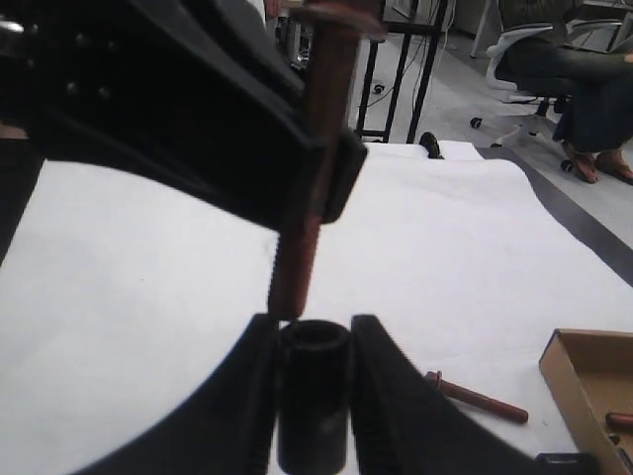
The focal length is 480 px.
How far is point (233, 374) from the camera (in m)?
0.086
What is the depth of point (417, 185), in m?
0.635
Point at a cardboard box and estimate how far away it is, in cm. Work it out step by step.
Pixel: (586, 365)
Opposite edges: (586, 331), (586, 451)
Size in the image = 451 − 331 = 120 px
Actual size ≈ 8.9 cm
Depth = focal length × actual size ÷ size in the image = 480 × 8.9 ÷ 120 = 35.6 cm
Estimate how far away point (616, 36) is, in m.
2.815
